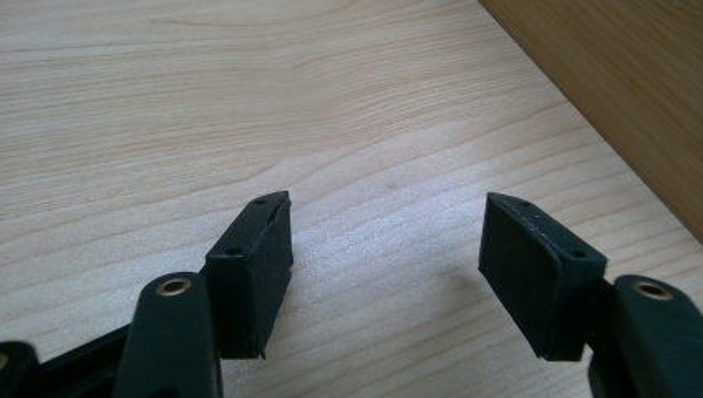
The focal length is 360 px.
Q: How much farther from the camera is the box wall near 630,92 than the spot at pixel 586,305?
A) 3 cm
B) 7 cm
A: B
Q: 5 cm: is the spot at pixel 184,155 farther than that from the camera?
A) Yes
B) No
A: A
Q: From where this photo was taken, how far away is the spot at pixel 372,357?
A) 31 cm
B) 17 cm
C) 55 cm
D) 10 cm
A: D
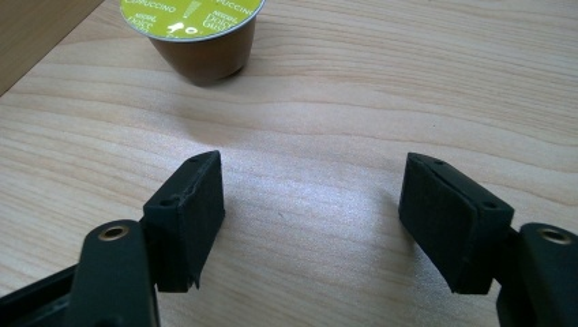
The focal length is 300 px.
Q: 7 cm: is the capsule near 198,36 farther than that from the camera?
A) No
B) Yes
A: B
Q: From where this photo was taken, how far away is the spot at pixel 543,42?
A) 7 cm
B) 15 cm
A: B
